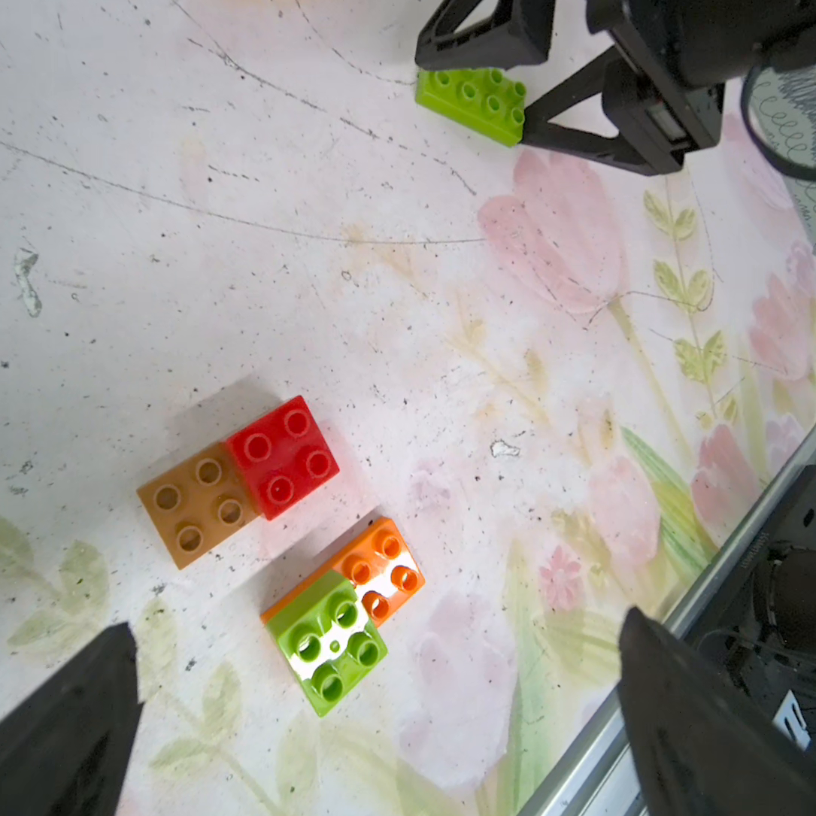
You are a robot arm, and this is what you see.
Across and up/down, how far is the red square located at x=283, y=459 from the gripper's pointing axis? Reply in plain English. To center the red square located at x=283, y=459 on the tool axis, the gripper moves 3.6 centimeters to the left and 2.4 centimeters down.
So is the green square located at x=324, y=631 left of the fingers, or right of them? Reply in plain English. The answer is left.
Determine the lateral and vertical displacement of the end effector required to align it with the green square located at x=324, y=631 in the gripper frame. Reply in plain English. You'd move 2.1 centimeters to the left and 7.4 centimeters down.
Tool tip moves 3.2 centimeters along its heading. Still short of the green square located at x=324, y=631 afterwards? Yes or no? yes
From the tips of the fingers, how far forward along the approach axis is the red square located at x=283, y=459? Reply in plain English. 8.9 centimeters from the fingertips.
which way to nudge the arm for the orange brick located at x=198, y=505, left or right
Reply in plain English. For the orange brick located at x=198, y=505, it's left.
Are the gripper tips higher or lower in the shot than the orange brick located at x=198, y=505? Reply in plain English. The gripper tips are lower in the shot.
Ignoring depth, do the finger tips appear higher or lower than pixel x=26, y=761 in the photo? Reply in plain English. The finger tips are higher in the photo.
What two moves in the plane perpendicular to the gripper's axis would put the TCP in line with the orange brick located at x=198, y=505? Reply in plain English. To line the gripper up with the orange brick located at x=198, y=505 in its own frame, it should move 6.8 centimeters to the left and 4.0 centimeters down.
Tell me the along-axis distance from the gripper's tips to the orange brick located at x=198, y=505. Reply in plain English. Looks like 8.4 centimeters.
